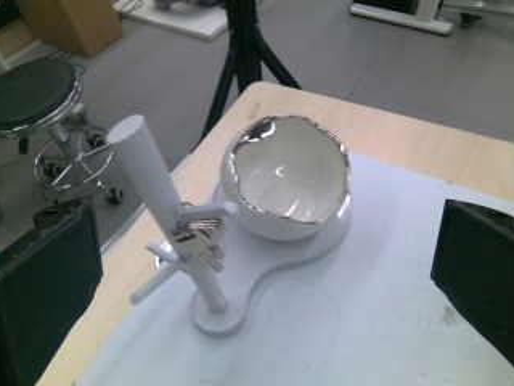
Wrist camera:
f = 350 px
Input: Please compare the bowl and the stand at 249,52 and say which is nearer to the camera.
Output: The bowl
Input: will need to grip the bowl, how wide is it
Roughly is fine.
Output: Approximately 13 centimetres
